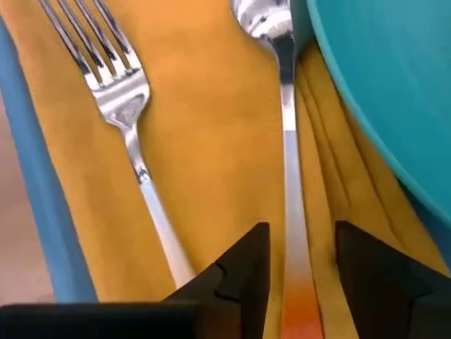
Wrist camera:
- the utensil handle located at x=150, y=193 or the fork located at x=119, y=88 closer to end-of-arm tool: the utensil handle
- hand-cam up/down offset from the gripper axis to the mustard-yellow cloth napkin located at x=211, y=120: 34 millimeters up
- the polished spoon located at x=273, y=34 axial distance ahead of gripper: 35 millimeters
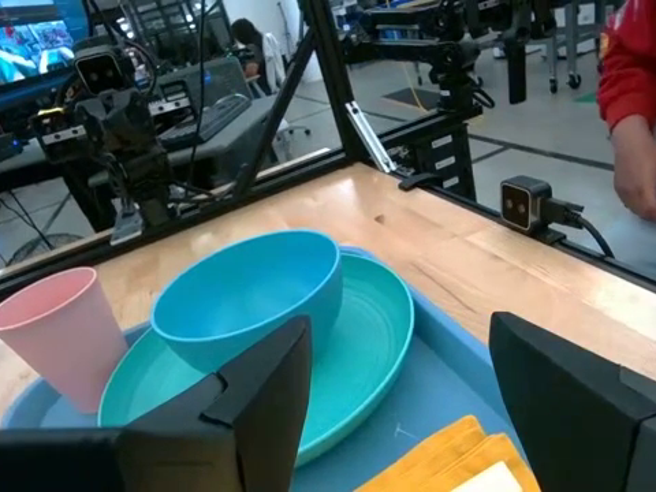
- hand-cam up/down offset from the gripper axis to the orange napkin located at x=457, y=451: 129 millimeters down
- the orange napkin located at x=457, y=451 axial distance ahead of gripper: 91 millimeters
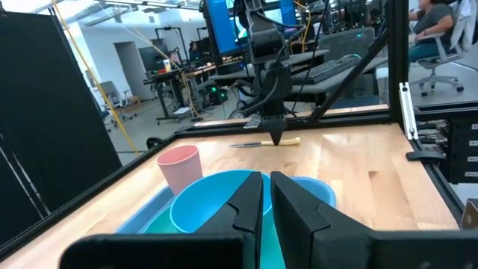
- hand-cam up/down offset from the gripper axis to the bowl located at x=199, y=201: 168 millimeters down
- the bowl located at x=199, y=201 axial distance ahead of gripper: 224 millimeters
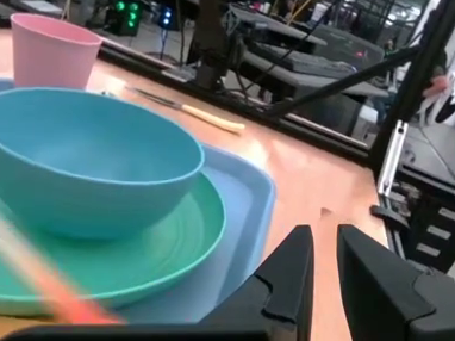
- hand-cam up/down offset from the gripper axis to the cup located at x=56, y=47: 40 millimeters up
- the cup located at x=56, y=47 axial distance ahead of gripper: 295 millimeters
